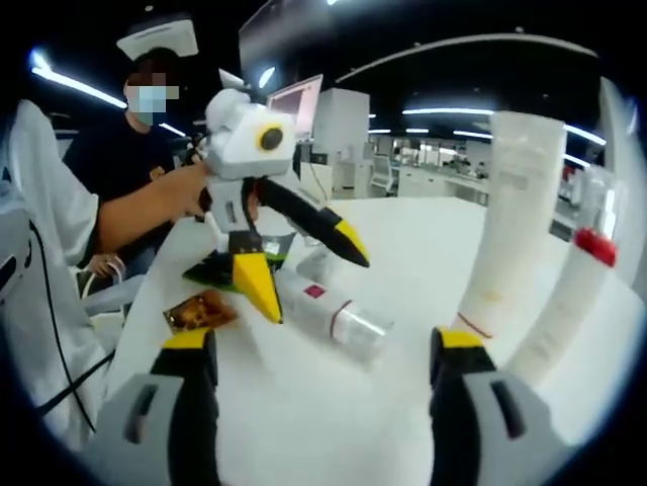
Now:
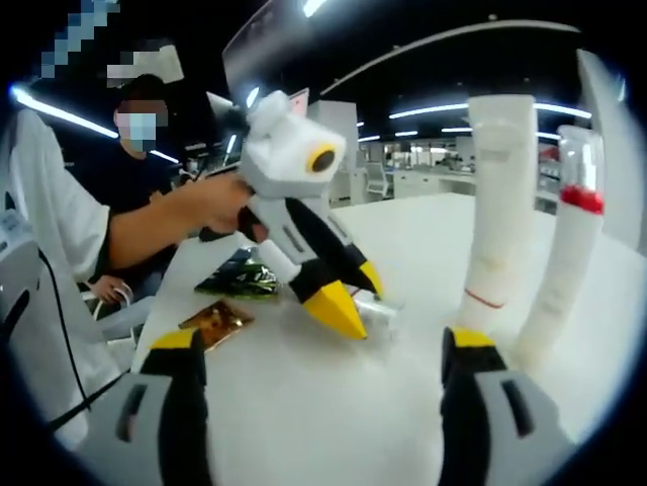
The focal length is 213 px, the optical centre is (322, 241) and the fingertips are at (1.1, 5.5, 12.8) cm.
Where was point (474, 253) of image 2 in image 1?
[474, 276]
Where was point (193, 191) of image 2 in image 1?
[177, 175]
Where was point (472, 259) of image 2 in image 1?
[471, 282]
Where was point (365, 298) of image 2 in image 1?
[356, 310]
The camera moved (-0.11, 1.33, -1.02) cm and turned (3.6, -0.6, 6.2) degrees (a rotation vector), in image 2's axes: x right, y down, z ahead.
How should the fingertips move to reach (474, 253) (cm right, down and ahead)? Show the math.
Same point in image 1: (474, 276)
Lens distortion: too large to triangulate
Estimated depth ≈ 13.5 cm
Right of the camera ≈ 11.8 cm
Down from the camera ≈ 0.9 cm
From the fingertips = (right, down, depth) - fingertips = (11.8, 0.9, 13.5) - (1.1, 5.5, 12.8) = (10.7, -4.6, 0.7) cm
Between the fingers? no
